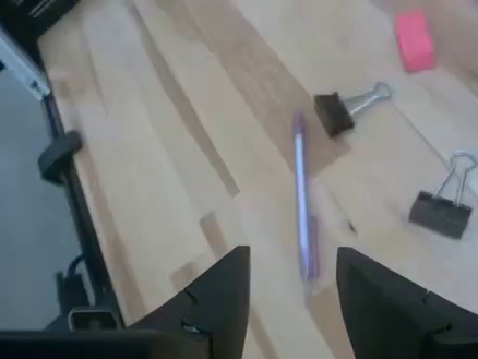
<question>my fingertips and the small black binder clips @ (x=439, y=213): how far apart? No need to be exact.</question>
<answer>146 mm</answer>
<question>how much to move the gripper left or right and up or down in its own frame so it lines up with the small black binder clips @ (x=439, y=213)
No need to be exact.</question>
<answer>right: 99 mm, then down: 29 mm</answer>
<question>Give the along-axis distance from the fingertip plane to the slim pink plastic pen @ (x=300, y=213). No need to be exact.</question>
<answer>140 mm</answer>
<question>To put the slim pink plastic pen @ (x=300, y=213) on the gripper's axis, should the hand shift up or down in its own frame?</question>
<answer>down</answer>
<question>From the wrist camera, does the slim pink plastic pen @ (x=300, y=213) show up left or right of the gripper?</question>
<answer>right</answer>
